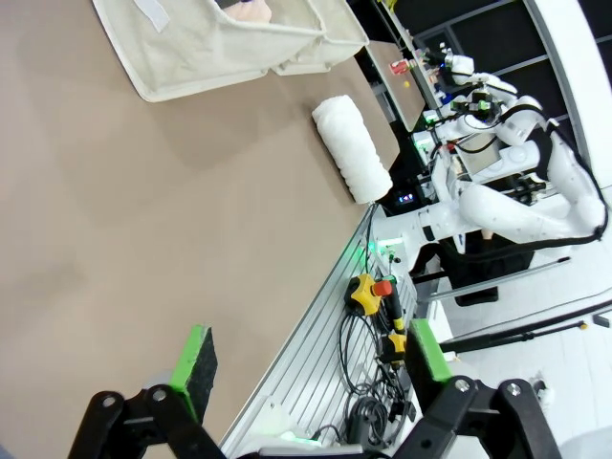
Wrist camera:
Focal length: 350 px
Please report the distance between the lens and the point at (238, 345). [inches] About 13.8 inches.
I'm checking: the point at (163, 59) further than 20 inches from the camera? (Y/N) N
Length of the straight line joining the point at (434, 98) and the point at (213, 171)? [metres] I get 3.012 metres.
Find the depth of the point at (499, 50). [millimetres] About 3451 millimetres.
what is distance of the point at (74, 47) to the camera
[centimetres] Close to 26.3 centimetres.
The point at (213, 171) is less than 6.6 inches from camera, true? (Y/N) N
